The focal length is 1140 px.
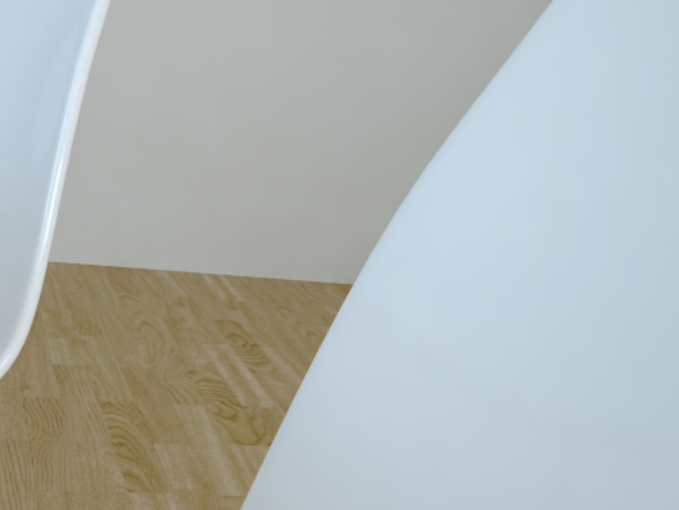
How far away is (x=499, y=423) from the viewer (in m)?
0.40

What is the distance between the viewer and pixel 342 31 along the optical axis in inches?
144

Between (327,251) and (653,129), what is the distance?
3.44 metres

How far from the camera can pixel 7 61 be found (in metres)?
1.08

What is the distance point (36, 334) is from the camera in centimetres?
278

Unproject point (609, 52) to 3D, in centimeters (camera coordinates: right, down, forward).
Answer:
(10, -7, 41)

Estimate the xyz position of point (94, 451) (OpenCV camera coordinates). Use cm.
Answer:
(-45, 36, 214)

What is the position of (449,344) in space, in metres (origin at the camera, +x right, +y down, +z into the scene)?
(0.04, 0.03, 0.43)

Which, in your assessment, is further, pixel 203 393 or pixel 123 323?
pixel 123 323

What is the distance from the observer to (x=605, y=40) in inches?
16.2

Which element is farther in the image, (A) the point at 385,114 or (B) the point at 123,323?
(A) the point at 385,114

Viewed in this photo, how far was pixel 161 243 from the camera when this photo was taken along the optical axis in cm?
364

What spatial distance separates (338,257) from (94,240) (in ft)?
2.65

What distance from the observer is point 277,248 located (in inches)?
148

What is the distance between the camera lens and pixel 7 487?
6.34ft

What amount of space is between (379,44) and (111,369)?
1.59 meters

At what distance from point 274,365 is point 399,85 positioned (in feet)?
4.28

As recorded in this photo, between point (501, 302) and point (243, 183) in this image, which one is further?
point (243, 183)

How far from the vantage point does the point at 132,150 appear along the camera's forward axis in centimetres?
354

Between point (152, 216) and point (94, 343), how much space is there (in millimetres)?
890

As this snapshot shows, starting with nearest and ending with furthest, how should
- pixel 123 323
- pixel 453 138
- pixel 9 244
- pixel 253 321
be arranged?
pixel 453 138, pixel 9 244, pixel 123 323, pixel 253 321

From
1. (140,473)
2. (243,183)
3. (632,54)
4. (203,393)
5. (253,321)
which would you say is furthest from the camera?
(243,183)

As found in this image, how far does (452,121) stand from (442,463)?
3489 mm
